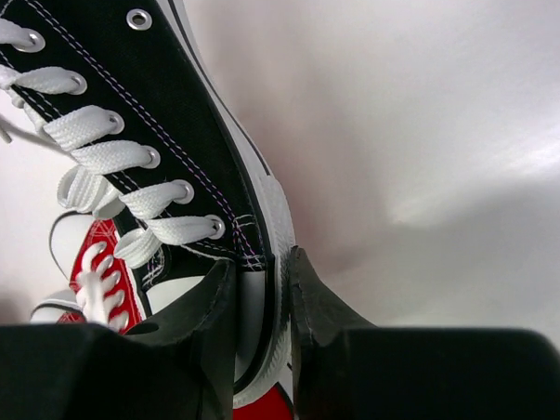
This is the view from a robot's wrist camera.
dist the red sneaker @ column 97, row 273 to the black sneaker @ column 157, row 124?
The real-world distance between the red sneaker @ column 97, row 273 and the black sneaker @ column 157, row 124 is approximately 5.4 in.
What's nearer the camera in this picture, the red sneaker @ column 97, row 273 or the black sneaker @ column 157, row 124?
For the red sneaker @ column 97, row 273 versus the black sneaker @ column 157, row 124, closer to the camera is the black sneaker.
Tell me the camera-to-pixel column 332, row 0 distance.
Pixel column 332, row 0 is at a depth of 8.0 in.
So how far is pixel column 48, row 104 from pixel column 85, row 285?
The distance of pixel column 48, row 104 from pixel column 85, row 285 is about 5.5 in.
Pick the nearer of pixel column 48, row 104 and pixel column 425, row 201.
Of pixel column 48, row 104 and pixel column 425, row 201, nearest the camera position is pixel column 48, row 104.
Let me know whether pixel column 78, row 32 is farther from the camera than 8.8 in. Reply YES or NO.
NO.
